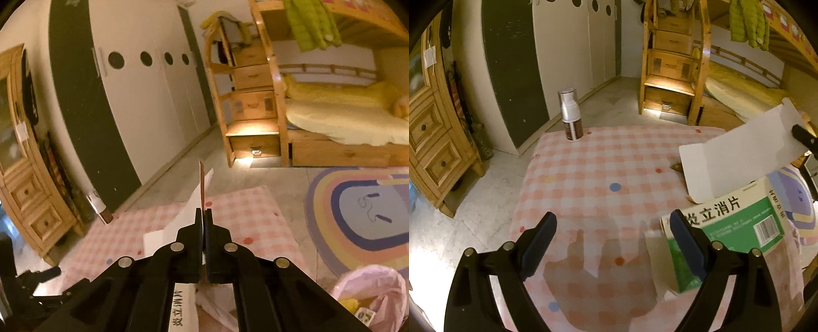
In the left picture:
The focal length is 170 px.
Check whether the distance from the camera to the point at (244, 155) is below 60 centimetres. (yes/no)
no

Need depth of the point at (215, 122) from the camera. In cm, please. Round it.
263 centimetres

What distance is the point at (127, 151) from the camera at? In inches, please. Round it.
46 inches

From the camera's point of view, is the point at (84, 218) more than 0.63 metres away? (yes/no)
yes

